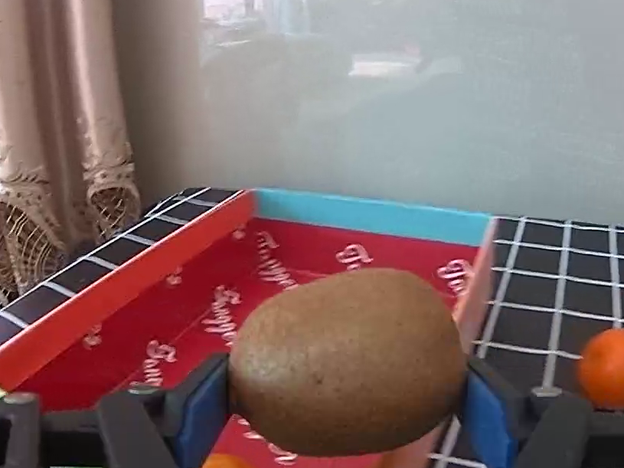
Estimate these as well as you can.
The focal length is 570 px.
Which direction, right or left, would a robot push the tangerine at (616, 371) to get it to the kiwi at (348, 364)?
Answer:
left
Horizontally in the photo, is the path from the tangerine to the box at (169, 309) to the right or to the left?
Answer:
left
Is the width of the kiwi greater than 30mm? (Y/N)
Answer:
Y
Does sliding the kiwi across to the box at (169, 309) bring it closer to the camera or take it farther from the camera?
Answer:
farther
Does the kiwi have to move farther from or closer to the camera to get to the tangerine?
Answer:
farther
